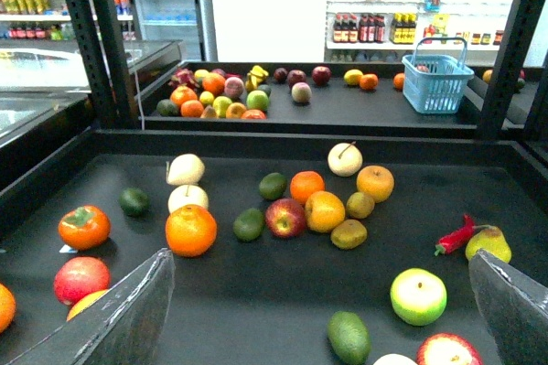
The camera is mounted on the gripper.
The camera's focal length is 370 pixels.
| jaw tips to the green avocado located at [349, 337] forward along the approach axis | 9.8 in |
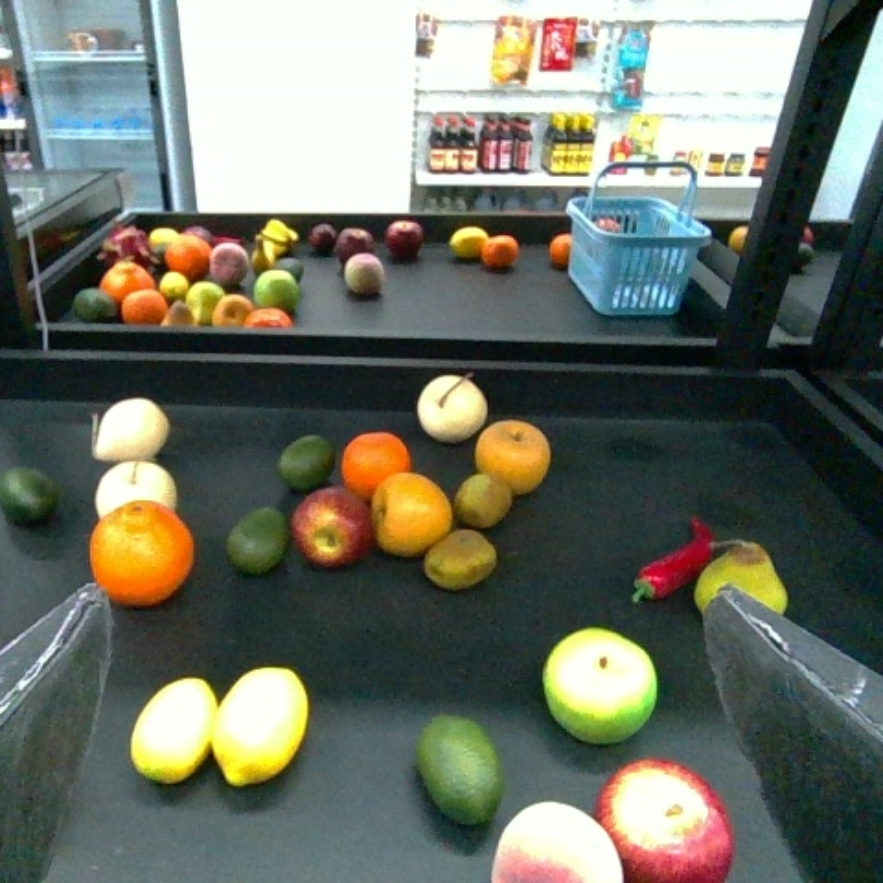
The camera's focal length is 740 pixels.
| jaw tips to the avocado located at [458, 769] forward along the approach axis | 9.6 in |
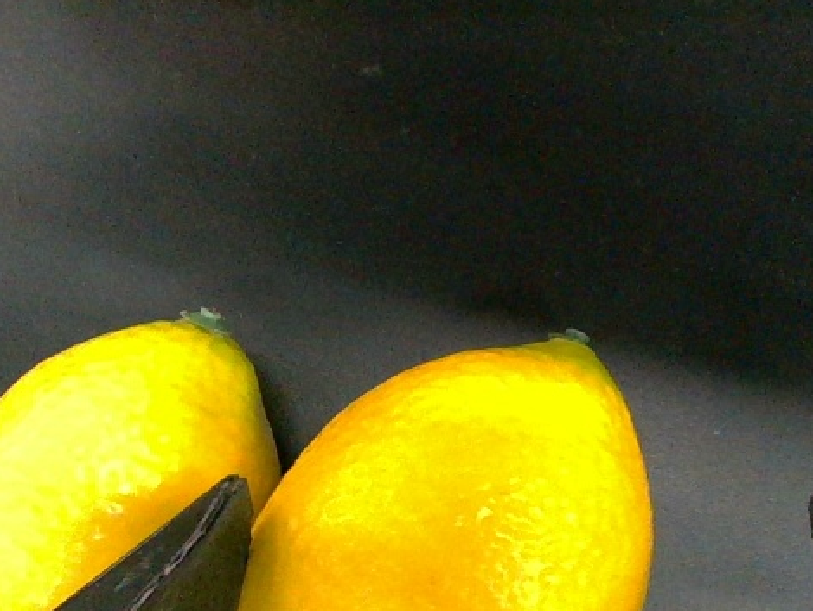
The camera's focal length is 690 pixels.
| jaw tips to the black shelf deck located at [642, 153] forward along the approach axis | 3.0 in |
